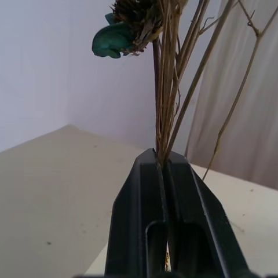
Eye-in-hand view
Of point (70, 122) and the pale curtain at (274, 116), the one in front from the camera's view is point (70, 122).
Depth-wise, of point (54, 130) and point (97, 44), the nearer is point (97, 44).
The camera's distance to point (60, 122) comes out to 0.815 m.
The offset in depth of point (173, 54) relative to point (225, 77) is -1.225 m.
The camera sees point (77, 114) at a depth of 0.884 m.
